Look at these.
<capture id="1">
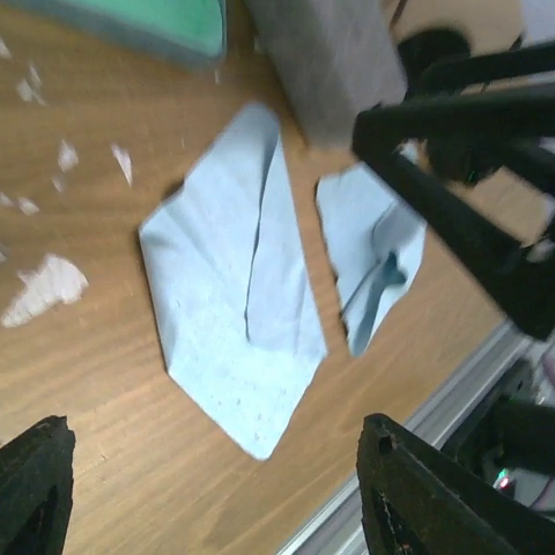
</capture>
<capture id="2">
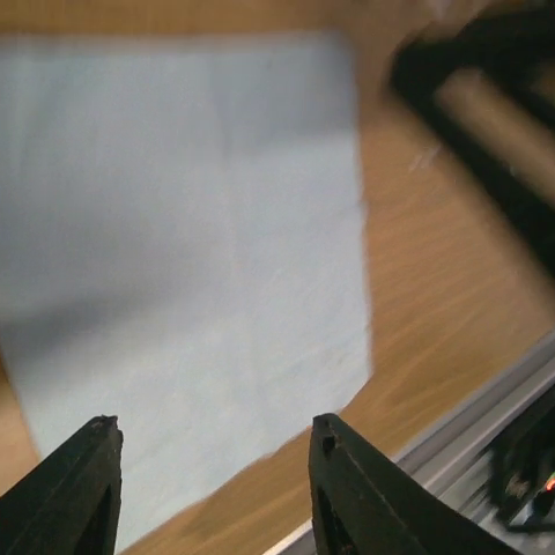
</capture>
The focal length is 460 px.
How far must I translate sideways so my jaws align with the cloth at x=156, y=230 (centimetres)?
Left: 1.6 centimetres
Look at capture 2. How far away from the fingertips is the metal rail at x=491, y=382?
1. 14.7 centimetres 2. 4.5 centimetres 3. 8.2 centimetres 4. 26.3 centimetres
4
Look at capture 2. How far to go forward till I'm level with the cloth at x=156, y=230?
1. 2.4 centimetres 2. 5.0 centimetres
2
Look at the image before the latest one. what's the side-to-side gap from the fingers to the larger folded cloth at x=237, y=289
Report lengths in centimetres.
Right: 1.2 centimetres
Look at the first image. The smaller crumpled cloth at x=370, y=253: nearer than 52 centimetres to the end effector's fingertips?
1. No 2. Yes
2
